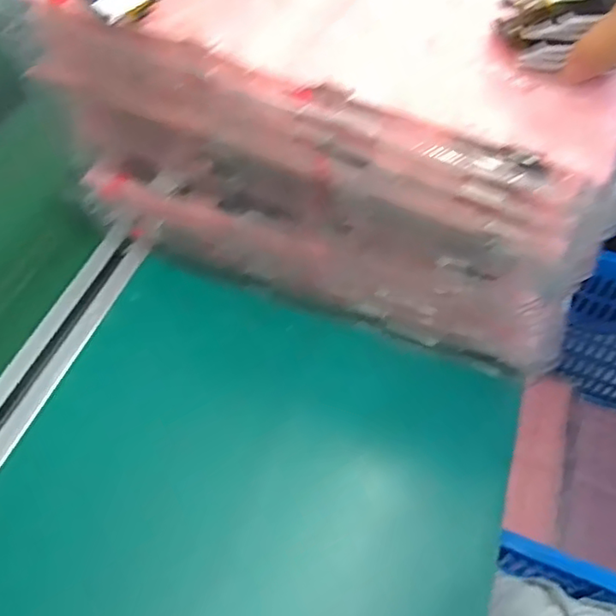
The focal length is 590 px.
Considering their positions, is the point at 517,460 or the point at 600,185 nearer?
the point at 600,185

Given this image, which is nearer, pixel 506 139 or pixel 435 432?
pixel 506 139

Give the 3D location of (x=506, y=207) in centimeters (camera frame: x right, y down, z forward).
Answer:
(9.0, -4.6, 25.7)

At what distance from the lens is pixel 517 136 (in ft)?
0.816

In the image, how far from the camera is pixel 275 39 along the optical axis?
0.287 meters

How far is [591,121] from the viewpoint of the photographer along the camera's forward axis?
0.841 feet

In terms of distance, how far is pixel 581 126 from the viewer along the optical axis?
0.834 feet

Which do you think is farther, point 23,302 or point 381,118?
point 23,302

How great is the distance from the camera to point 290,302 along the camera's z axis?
433mm

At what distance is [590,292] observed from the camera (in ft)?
3.163

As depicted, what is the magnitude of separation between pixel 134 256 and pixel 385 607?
29.6 cm

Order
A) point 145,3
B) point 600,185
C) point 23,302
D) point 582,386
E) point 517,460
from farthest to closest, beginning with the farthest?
point 582,386, point 517,460, point 23,302, point 145,3, point 600,185

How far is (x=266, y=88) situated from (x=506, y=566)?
545 mm

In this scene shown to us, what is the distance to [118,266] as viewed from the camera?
1.511 feet

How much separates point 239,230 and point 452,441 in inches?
7.79

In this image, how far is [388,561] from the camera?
36.5 centimetres

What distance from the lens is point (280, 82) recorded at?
0.273 meters

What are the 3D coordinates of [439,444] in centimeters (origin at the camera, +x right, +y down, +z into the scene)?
(8.6, 8.7, 38.8)

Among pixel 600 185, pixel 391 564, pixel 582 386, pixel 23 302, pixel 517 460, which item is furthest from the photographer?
pixel 582 386

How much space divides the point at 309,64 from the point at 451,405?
9.36 inches

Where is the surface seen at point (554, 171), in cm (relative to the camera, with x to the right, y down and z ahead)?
(10.6, -5.9, 24.3)

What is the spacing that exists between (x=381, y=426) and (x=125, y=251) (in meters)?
0.237

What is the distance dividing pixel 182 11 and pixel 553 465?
1.012 metres
